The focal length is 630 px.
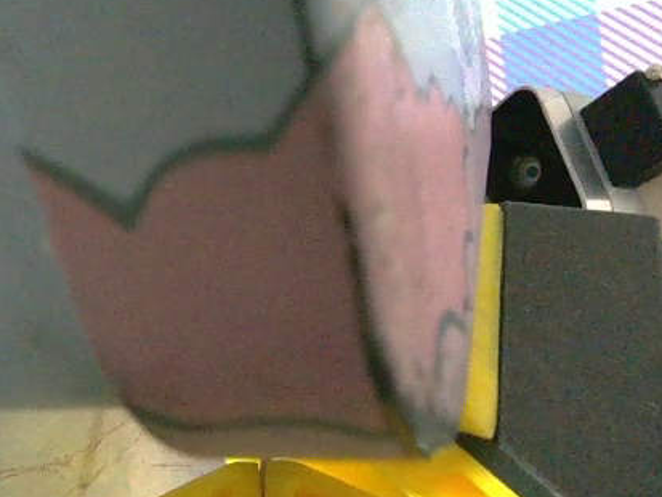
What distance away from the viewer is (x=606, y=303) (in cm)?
9.3

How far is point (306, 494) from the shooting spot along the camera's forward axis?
8.0 centimetres

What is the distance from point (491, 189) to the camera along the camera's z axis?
6.96 inches

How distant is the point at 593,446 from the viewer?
0.266ft

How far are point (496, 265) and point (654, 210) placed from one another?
0.086 metres

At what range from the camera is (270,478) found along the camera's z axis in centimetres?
8.2

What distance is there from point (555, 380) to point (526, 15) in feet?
2.077

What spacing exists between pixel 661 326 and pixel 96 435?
9.6cm

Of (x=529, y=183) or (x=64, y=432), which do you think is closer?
(x=64, y=432)

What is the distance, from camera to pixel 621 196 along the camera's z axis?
0.157 meters

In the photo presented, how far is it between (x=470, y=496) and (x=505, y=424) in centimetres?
1.6

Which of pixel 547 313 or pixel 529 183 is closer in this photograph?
pixel 547 313

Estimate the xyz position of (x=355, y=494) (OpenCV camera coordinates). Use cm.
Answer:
(0.3, 3.1, 7.9)

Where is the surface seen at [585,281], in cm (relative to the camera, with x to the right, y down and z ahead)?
(3.6, 0.5, 9.3)

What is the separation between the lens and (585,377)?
86mm

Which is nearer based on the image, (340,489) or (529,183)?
(340,489)

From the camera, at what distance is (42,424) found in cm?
10.1

